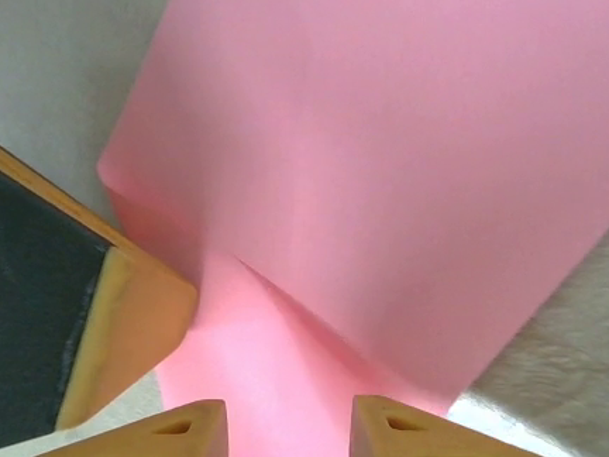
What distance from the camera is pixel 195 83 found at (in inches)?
4.85

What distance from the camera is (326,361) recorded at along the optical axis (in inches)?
4.72

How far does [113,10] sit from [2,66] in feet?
0.156

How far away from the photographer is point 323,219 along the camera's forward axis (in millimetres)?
114

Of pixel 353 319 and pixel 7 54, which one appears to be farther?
pixel 7 54

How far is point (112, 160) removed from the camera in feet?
0.460

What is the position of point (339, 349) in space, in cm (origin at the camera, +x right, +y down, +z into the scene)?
(0.7, 2.5, 11.8)

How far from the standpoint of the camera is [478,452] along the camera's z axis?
73mm

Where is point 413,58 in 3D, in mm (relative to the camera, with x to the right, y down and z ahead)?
(19, -30, 99)

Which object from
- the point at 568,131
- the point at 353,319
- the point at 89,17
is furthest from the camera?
the point at 89,17

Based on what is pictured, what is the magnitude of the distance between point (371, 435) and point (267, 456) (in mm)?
64

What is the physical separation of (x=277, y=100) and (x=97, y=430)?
115mm

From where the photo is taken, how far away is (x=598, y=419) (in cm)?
9.6

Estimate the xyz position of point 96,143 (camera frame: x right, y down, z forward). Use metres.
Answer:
(-0.054, -0.022, 0.142)

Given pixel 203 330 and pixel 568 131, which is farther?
pixel 203 330

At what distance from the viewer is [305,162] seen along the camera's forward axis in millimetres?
113

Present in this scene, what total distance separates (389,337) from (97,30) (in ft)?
0.330

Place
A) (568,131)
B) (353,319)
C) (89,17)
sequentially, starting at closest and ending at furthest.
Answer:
(568,131), (353,319), (89,17)

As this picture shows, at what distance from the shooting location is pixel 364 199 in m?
0.109

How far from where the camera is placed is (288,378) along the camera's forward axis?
126mm

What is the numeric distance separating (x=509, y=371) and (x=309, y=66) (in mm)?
68

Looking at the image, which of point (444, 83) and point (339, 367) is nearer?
point (444, 83)

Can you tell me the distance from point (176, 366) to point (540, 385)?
86mm
